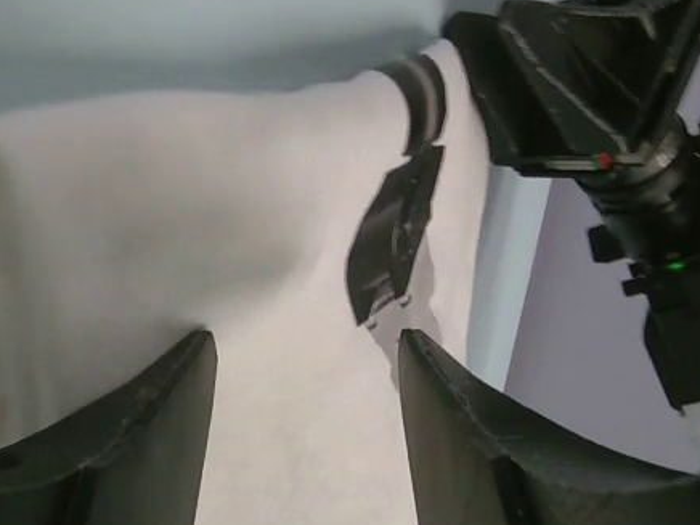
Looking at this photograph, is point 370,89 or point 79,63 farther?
point 370,89

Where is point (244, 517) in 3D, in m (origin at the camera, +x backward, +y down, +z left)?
(-0.168, 0.069, 0.029)

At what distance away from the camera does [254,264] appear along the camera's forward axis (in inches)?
5.63

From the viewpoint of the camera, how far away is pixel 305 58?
17.4 centimetres

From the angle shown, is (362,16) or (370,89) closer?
(370,89)

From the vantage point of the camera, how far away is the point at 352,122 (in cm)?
15.8

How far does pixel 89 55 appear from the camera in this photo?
110 millimetres

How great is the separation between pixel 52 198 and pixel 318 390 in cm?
10.9

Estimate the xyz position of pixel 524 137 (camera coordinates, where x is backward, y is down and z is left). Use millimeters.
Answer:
(-285, -56, -77)

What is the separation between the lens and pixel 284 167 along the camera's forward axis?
5.56 inches

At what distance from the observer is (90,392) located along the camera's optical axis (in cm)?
10.9

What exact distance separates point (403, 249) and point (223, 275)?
0.089m

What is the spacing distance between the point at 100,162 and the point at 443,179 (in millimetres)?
147

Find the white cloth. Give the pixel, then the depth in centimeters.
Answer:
(161, 233), 11.9 centimeters

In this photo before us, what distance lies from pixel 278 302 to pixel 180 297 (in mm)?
33

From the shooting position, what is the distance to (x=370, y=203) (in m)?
0.176

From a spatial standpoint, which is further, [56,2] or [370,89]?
[370,89]

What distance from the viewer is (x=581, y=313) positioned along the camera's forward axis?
0.665m
